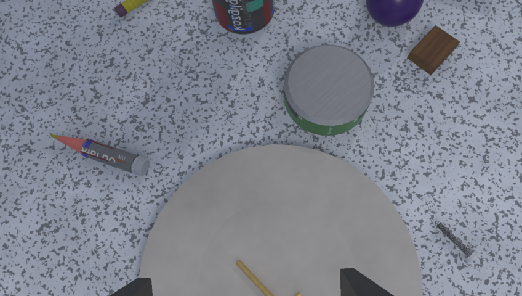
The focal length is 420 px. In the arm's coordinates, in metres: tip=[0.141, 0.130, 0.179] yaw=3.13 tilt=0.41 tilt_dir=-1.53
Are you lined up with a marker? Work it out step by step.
Marker: pixel (107, 154)
Going straight down, the gripper lands at: (266, 288)
Gap right in the image ≈ -0.144 m
Gap up in the image ≈ 0.127 m
Image right, in the arm's axes = (cos(yaw), sin(yaw)) = (cos(3.13), sin(3.13)) = (-1.000, 0.012)
Image up, in the arm's axes = (-sin(yaw), cos(yaw)) = (-0.012, -1.000)
Move = gap right × image right + gap up × image up = -0.144 × (-1.000, 0.012) + 0.127 × (-0.012, -1.000) = (0.142, -0.129) m
New position = tip + move = (0.141, 0.130) + (0.142, -0.129) = (0.283, 0.001) m
Distance to move = √(0.142² + (-0.129)²) = 0.192 m
Lined up (within 0.02 m)? 0.192 ≥ 0.02, so no
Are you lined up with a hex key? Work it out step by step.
Hex key: pixel (256, 280)
Going straight down, the gripper lands at: (266, 288)
Gap right in the image ≈ -0.008 m
Gap up in the image ≈ 0.008 m
Image right, in the arm's axes = (cos(yaw), sin(yaw)) = (cos(3.13), sin(3.13)) = (-1.000, 0.012)
Image up, in the arm's axes = (-sin(yaw), cos(yaw)) = (-0.012, -1.000)
Move = gap right × image right + gap up × image up = -0.008 × (-1.000, 0.012) + 0.008 × (-0.012, -1.000) = (0.008, -0.008) m
New position = tip + move = (0.141, 0.130) + (0.008, -0.008) = (0.149, 0.122) m
Distance to move = √(0.008² + (-0.008)²) = 0.011 m
Lined up (within 0.02 m)? 0.011 < 0.02, so yes
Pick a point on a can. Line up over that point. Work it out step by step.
Can: pixel (327, 89)
Going straight down, the gripper lands at: (266, 288)
Gap right in the image ≈ 0.067 m
Gap up in the image ≈ 0.173 m
Image right, in the arm's axes = (cos(yaw), sin(yaw)) = (cos(3.13), sin(3.13)) = (-1.000, 0.012)
Image up, in the arm's axes = (-sin(yaw), cos(yaw)) = (-0.012, -1.000)
Move = gap right × image right + gap up × image up = 0.067 × (-1.000, 0.012) + 0.173 × (-0.012, -1.000) = (-0.069, -0.172) m
New position = tip + move = (0.141, 0.130) + (-0.069, -0.172) = (0.072, -0.042) m
Distance to move = √((-0.069)² + (-0.172)²) = 0.185 m
Lined up before moving (within 0.02 m)? 0.185 ≥ 0.02, so no
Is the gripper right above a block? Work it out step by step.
Block: pixel (433, 50)
Going straight down, the gripper lands at: (266, 288)
Gap right in the image ≈ 0.178 m
Gap up in the image ≈ 0.218 m
Image right, in the arm's axes = (cos(yaw), sin(yaw)) = (cos(3.13), sin(3.13)) = (-1.000, 0.012)
Image up, in the arm's axes = (-sin(yaw), cos(yaw)) = (-0.012, -1.000)
Move = gap right × image right + gap up × image up = 0.178 × (-1.000, 0.012) + 0.218 × (-0.012, -1.000) = (-0.181, -0.216) m
New position = tip + move = (0.141, 0.130) + (-0.181, -0.216) = (-0.040, -0.086) m
Distance to move = √((-0.181)² + (-0.216)²) = 0.282 m
Lined up (within 0.02 m)? 0.282 ≥ 0.02, so no
